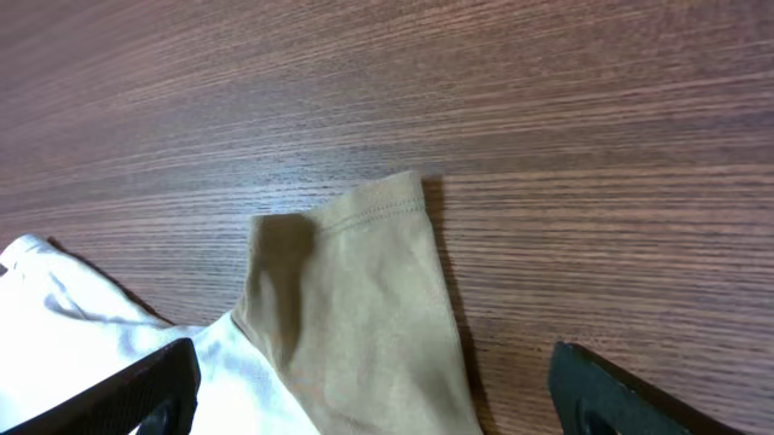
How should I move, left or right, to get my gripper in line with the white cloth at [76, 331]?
left
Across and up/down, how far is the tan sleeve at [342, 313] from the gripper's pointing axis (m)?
0.015 metres left, 0.024 metres down
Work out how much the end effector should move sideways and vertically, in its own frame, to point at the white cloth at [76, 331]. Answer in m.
0.156 metres left, 0.064 metres down
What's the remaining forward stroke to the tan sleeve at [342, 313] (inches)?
1.9 inches
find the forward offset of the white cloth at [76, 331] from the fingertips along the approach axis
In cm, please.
8.2 centimetres
